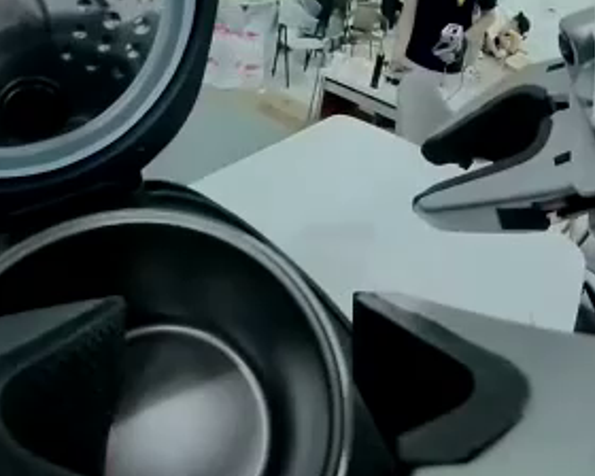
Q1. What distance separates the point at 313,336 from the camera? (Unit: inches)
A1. around 8.3 in

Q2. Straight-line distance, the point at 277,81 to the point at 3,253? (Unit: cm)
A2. around 317.3 cm

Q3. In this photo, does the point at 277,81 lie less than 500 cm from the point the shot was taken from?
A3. yes

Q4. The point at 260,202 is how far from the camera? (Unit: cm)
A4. around 51.7 cm

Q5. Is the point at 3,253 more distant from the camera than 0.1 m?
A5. yes

